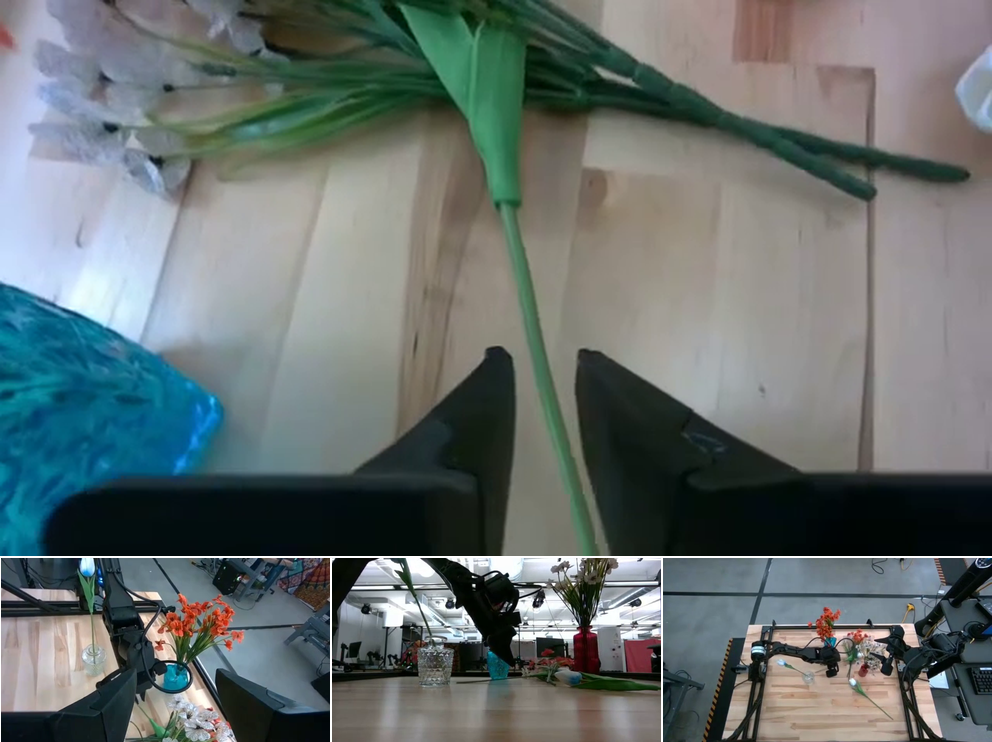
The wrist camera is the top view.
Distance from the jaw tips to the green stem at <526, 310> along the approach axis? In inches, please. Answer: The green stem at <526, 310>: 1.6 inches.
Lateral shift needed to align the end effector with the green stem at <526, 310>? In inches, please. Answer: 0.1 inches left, roughly.
